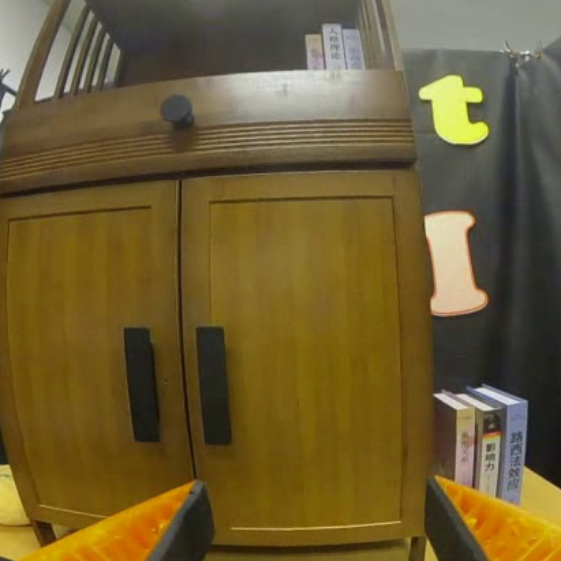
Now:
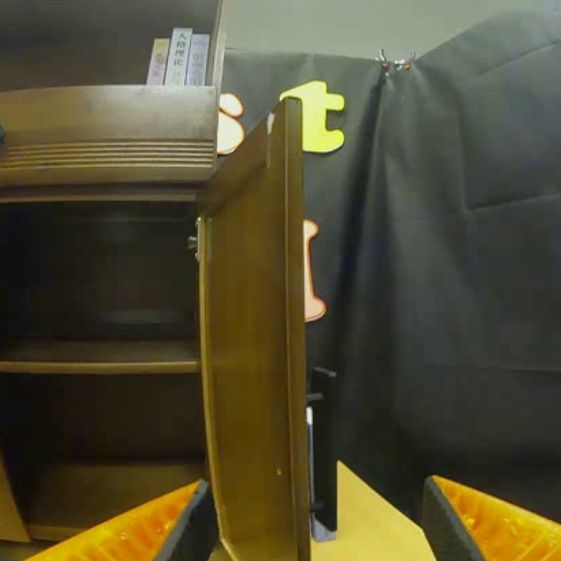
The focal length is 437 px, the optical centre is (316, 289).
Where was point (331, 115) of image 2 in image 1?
[471, 107]
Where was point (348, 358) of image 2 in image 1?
[510, 347]
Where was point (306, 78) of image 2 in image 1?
[440, 73]
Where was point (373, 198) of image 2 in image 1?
[524, 186]
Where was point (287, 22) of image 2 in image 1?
[408, 18]
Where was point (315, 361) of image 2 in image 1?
[473, 351]
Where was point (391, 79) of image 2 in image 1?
[522, 70]
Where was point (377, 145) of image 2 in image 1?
[520, 134]
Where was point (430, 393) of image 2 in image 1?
out of view
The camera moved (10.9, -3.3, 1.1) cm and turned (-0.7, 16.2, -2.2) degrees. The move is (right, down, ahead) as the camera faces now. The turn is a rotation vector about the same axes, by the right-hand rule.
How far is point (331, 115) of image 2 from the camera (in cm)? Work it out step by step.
In image 1: (471, 107)
Lens distortion: too large to triangulate
Depth ≈ 125.1 cm
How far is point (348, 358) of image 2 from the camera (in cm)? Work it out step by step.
In image 1: (510, 347)
Lens distortion: too large to triangulate
Depth ≈ 124.9 cm
